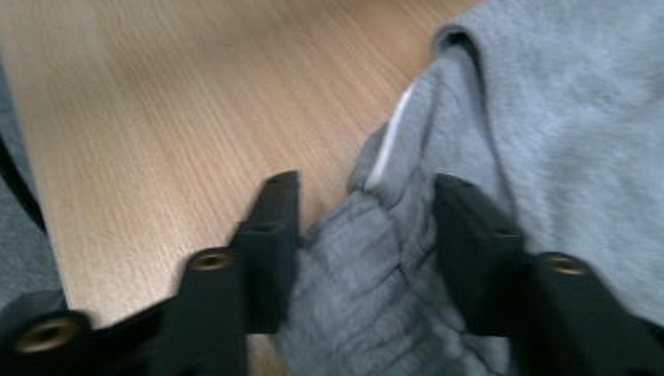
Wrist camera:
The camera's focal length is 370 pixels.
Q1. What's the distance from my viewpoint to the spot at x=84, y=244 in inches? A rough figure will do. Digits only.
A1. 4

Q2. Depth to the bunched waistband near x=359, y=267, please. In inches, please. A rough figure will do. Digits only.
A2. 4

Q3. What distance separates the spot at x=36, y=375 from the camera in inches? A rough figure will do. Digits only.
A3. 2

Q4. Taking depth into account, what's the distance between the spot at x=213, y=267 and the spot at x=5, y=277 in inches? A rough figure will do. Digits only.
A4. 36

Q5. i need the depth for the spot at x=213, y=267
In inches, please. A rough figure will do. Digits only.
A5. 3

Q6. Please report the distance between the lens and the spot at x=309, y=14. In inches, please. A rough figure will do. Digits only.
A6. 6

Q7. Measure the straight-line distance from the bunched waistband near x=359, y=267 to the spot at x=659, y=242. In inches, please. A rough figure will do. Digits only.
A7. 3

Q8. the depth at the spot at x=589, y=54 in inches? A rough figure will do. Digits only.
A8. 6

